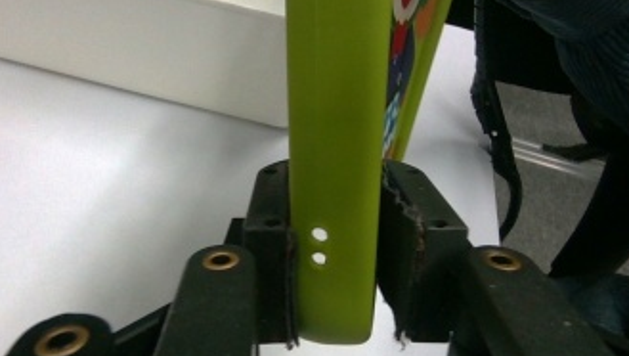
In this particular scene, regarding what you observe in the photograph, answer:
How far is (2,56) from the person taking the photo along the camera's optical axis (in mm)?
311

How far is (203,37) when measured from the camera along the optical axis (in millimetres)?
261

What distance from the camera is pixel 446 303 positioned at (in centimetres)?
8.1

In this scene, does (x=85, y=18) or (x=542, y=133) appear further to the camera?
(x=542, y=133)

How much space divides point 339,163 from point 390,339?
0.175 metres

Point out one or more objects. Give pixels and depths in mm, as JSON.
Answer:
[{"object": "case", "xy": [337, 144], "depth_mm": 74}]

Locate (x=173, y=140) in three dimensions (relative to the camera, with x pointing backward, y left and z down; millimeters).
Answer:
(-290, 100, -26)

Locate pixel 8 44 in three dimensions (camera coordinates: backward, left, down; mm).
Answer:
(-301, 229, -100)

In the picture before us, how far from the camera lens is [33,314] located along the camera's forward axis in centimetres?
20.0

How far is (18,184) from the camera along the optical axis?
248 mm

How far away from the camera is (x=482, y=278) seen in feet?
0.226

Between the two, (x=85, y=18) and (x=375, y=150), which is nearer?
(x=375, y=150)

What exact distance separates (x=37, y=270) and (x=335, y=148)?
21.5 centimetres

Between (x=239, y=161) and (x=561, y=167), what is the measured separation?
5.043ft

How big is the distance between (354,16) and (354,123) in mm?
17

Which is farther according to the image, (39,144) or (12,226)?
(39,144)

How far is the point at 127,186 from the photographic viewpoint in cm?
26.0

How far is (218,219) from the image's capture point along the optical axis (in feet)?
0.832
